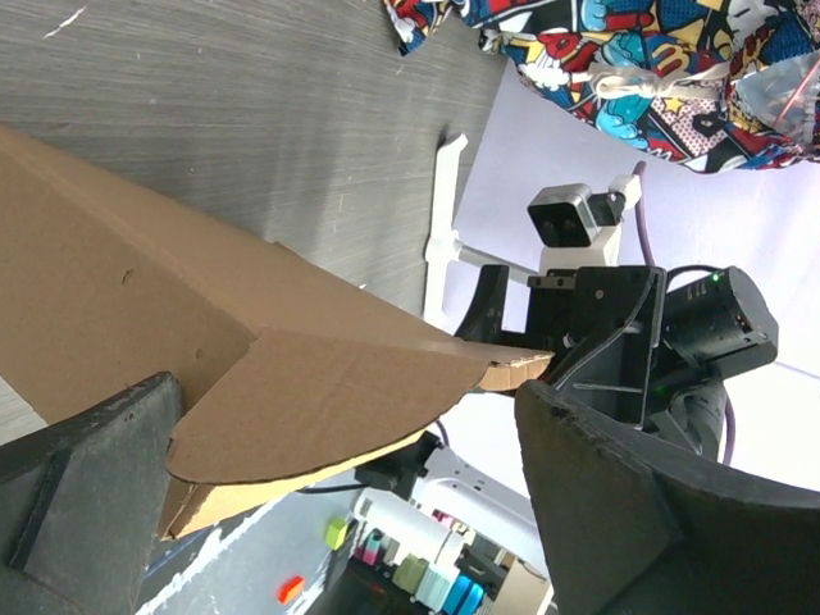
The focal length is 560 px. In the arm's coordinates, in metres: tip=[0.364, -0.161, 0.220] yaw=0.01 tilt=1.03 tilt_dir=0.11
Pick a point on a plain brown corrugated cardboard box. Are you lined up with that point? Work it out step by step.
Plain brown corrugated cardboard box: pixel (101, 288)
Where the gripper would land if it went straight down: (346, 377)
Gap right in the image ≈ -0.018 m
Gap up in the image ≈ 0.013 m
Image right, in the arm's axes = (cos(yaw), sin(yaw)) = (cos(0.01), sin(0.01)) = (1.000, 0.010)
Image up, in the arm's axes = (-sin(yaw), cos(yaw)) = (-0.010, 1.000)
Move = gap right * image right + gap up * image up = -0.018 * (1.000, 0.010) + 0.013 * (-0.010, 1.000) = (-0.018, 0.013) m
Goal = tip + move = (0.364, -0.161) + (-0.018, 0.013) = (0.346, -0.148) m
Length of the move = sqrt((-0.018)^2 + 0.013^2) = 0.022 m
Lined up (within 0.02 m)? 0.022 >= 0.02, so no
